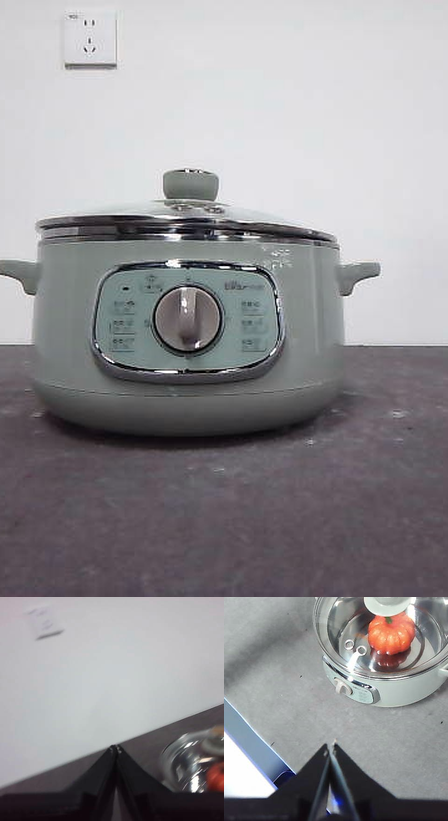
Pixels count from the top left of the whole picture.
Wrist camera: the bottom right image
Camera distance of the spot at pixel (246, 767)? 494 mm
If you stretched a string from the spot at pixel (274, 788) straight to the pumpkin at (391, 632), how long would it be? 355 mm
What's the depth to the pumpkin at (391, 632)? 415 mm
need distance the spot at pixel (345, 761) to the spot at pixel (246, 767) 438 mm
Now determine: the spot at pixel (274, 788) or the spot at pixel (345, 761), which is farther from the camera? the spot at pixel (274, 788)
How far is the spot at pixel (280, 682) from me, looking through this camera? 548 mm
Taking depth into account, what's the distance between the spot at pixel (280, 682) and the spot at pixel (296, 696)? 53 mm
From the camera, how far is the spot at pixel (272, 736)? 508 mm
